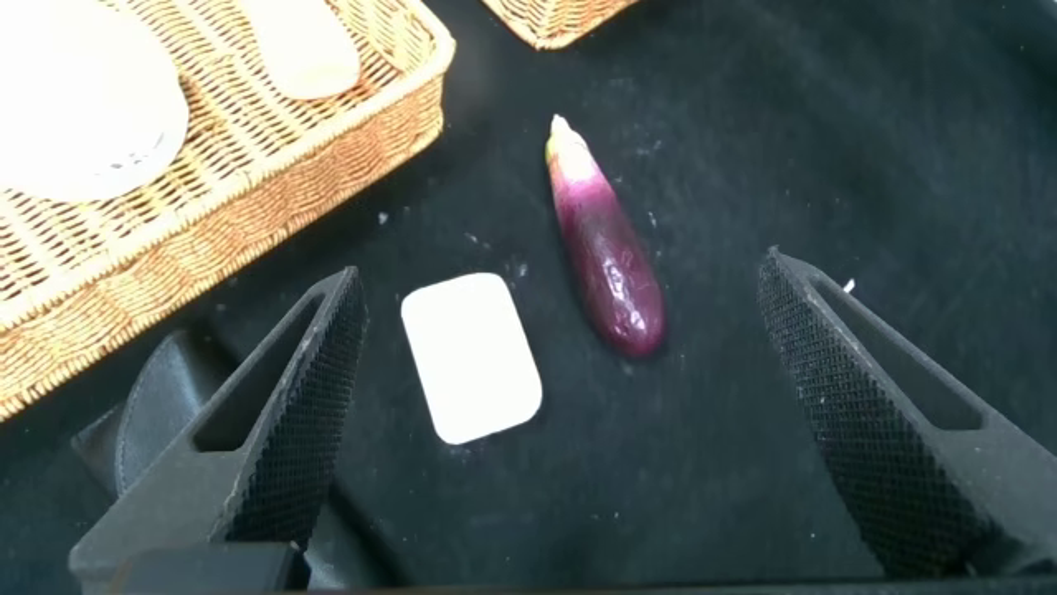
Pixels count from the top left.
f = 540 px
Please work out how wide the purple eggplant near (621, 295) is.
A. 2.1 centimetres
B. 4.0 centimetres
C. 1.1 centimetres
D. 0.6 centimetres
B
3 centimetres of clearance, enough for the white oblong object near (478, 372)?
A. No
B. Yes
A
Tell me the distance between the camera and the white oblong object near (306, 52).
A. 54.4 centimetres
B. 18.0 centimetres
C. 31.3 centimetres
C
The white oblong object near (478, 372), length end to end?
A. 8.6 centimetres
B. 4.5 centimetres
A
